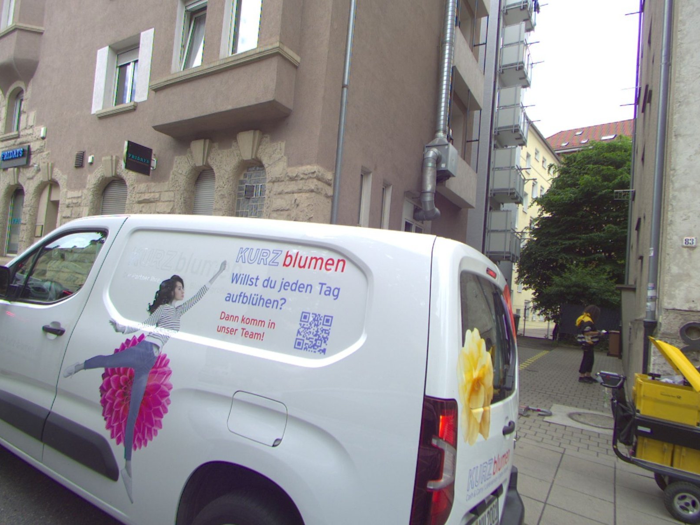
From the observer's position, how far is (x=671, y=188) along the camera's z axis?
16.4ft

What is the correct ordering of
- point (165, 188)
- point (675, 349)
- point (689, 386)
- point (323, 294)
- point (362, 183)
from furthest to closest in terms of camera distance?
1. point (165, 188)
2. point (362, 183)
3. point (675, 349)
4. point (689, 386)
5. point (323, 294)

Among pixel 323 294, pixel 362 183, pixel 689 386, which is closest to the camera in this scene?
pixel 323 294

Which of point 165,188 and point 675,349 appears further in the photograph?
point 165,188

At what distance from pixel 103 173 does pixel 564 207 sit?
65.9ft

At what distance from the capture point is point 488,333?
1.88 metres

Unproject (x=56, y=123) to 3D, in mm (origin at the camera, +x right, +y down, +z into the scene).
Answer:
(-8842, -4013, 12967)

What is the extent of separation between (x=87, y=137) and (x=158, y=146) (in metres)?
3.34

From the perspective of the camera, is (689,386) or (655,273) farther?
(655,273)

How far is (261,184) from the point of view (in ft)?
28.3

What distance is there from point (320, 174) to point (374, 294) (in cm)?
643

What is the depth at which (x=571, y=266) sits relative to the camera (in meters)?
21.6

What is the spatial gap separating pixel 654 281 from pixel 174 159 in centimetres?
952

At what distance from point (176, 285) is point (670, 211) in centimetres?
552

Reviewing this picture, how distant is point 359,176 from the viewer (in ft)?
29.0

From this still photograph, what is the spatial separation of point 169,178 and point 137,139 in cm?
179

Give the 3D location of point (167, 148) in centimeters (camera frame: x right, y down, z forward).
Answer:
(-425, -254, 1003)

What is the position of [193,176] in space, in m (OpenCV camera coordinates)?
(-3.51, -1.84, 9.67)

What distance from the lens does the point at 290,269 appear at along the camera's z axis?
1817 mm

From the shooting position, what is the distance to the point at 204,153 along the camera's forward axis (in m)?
9.25

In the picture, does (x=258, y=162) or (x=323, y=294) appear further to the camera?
(x=258, y=162)

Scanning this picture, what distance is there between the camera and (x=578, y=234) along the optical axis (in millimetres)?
21892

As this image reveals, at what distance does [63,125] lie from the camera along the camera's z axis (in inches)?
500
